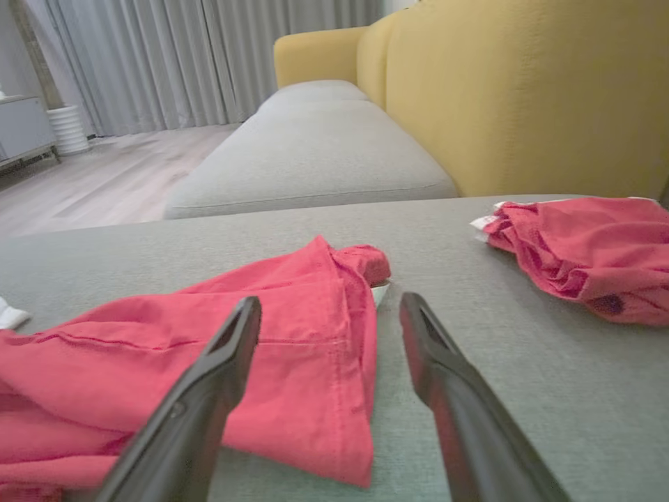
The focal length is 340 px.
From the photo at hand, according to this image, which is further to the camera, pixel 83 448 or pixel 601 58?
pixel 601 58

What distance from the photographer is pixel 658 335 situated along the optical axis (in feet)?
0.69

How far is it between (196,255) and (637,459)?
335 mm

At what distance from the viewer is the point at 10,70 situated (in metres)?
2.51

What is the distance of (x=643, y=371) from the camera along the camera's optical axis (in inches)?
7.40

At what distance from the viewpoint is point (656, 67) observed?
1.523ft

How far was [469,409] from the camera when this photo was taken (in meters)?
0.07

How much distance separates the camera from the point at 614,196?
54.9 centimetres

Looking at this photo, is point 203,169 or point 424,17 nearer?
point 203,169

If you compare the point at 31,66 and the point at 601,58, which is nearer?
the point at 601,58

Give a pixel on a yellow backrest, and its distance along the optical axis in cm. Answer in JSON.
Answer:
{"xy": [541, 98], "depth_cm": 49.1}

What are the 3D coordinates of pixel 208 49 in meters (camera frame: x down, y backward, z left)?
(-1.838, -3.220, 1.148)

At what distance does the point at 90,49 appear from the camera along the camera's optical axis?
3.17 metres

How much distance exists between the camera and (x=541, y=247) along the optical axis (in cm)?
23.1

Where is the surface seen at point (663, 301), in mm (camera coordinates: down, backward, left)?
(30, -199, -194)

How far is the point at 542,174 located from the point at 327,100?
1151mm

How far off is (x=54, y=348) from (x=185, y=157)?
2.46 metres
